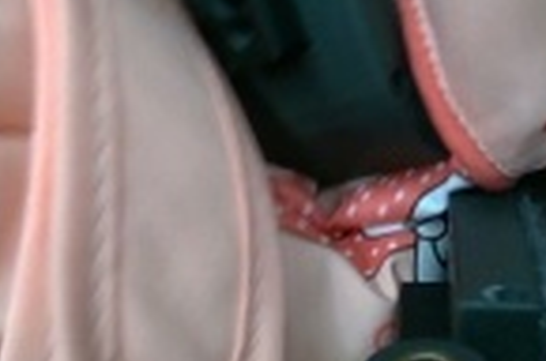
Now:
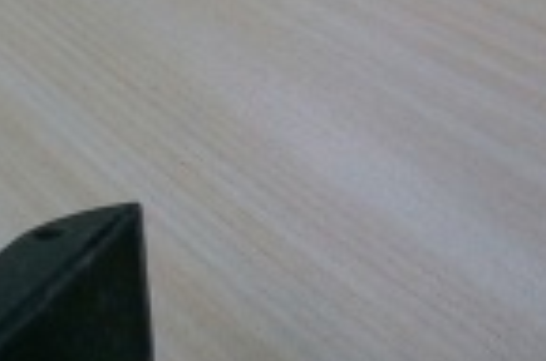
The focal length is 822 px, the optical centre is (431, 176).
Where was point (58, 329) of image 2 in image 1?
on the gripper
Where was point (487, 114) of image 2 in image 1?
out of view
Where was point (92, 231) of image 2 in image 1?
on the gripper
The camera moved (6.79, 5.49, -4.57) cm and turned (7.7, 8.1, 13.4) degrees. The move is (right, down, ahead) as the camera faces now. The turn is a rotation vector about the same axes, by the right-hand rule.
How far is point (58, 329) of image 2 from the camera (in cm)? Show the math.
Same point in image 1: it moves with the camera, so can't triangulate
Depth by eye ~ 7.2 cm
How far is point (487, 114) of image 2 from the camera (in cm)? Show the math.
Same point in image 1: out of view, so can't triangulate
Depth by eye ~ 15.9 cm
